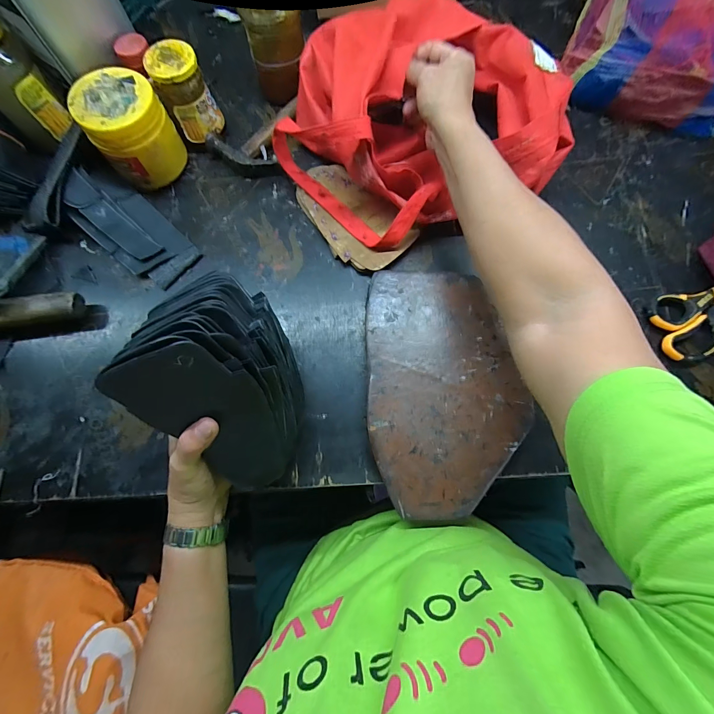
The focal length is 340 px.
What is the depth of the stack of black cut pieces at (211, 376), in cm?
30.3
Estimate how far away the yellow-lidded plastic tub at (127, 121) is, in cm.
42.9
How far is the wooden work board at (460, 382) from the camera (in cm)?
38.3
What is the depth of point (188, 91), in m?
0.42
